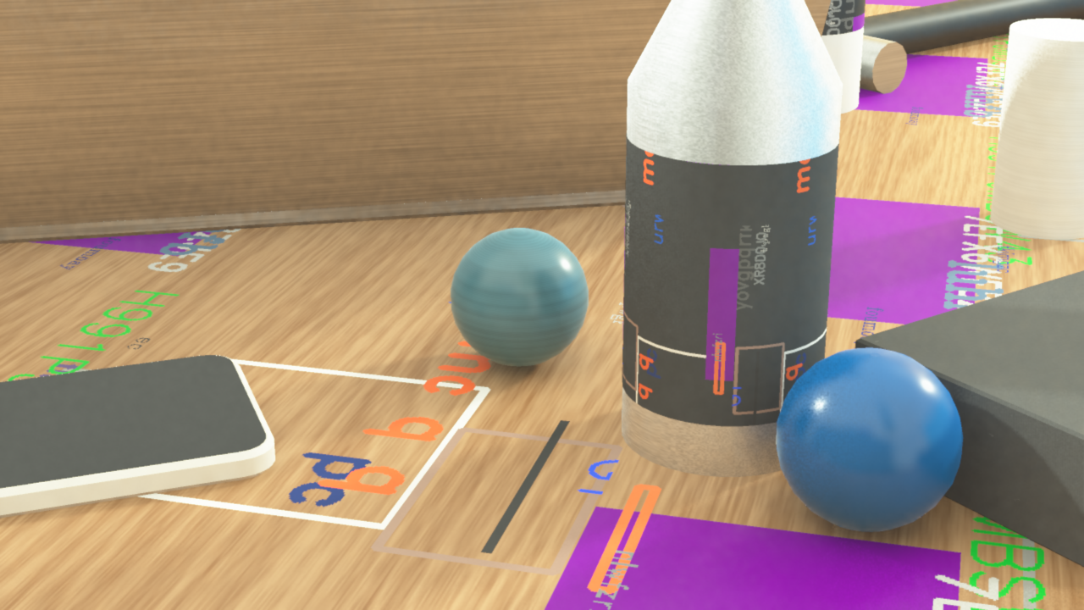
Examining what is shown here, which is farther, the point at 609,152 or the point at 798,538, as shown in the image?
the point at 609,152

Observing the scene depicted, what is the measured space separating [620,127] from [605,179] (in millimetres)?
27

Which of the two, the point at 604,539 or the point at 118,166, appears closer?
the point at 604,539

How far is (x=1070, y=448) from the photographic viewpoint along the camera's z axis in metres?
0.38

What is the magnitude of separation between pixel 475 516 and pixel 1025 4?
669 millimetres

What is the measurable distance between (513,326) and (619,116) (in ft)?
0.55

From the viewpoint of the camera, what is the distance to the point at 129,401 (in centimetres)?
46.0

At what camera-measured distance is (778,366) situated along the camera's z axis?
424 millimetres

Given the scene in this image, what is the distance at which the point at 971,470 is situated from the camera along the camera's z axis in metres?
0.41

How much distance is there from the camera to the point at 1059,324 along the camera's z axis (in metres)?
0.45

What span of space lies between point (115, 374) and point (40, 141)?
0.14m

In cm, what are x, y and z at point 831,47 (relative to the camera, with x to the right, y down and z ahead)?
(14.0, -12.4, 78.1)

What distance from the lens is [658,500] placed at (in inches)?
16.57

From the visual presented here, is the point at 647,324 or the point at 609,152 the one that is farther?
the point at 609,152

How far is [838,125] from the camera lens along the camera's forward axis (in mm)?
417

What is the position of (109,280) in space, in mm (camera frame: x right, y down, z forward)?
(-154, -9, 576)

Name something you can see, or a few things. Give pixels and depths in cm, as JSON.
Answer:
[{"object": "ball", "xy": [869, 439], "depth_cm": 38.0}]

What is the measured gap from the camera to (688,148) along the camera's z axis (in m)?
0.40
